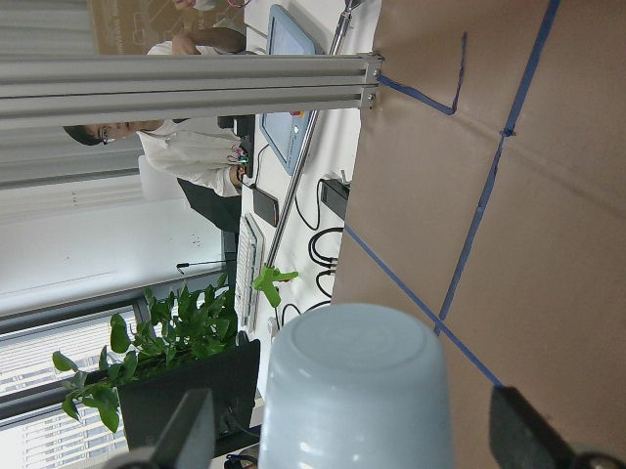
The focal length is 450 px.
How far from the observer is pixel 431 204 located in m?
0.55

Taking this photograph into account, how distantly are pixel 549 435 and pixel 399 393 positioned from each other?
3.8 centimetres

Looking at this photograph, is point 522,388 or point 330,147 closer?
point 522,388

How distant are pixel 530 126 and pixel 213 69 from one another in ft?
1.05

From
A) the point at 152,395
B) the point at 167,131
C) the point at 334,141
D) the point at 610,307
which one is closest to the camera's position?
the point at 610,307

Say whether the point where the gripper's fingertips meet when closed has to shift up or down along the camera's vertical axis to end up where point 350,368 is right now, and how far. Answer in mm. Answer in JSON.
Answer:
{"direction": "up", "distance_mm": 19}

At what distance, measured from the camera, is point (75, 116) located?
0.44 metres

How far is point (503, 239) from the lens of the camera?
0.46 m

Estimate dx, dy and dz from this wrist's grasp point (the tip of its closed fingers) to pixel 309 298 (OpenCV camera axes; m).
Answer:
(-0.025, 0.095, 0.924)

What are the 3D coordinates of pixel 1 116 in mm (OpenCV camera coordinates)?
(-287, -108, 413)

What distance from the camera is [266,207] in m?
1.21

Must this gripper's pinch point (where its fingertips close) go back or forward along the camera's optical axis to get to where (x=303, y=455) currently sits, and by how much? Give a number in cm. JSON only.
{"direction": "back", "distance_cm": 3.3}

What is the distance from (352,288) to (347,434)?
0.63 m

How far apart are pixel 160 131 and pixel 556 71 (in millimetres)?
1349

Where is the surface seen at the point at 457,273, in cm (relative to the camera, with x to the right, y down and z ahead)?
(16.5, 4.5, 52.9)

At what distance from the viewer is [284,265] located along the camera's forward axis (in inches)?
47.04

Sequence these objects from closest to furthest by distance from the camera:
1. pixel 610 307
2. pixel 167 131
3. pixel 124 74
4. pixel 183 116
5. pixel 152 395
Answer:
1. pixel 610 307
2. pixel 124 74
3. pixel 183 116
4. pixel 152 395
5. pixel 167 131

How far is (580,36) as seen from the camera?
1.174ft

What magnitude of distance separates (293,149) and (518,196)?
59.1 cm

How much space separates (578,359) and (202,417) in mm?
391

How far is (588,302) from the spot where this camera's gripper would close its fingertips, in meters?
0.32

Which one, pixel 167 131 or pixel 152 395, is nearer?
pixel 152 395

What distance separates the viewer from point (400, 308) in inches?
25.24

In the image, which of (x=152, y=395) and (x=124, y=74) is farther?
(x=152, y=395)

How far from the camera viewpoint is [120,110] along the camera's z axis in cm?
45.7

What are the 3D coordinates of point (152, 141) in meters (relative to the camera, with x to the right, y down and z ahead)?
(-0.551, -0.316, 1.539)

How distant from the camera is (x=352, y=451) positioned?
4.82 inches
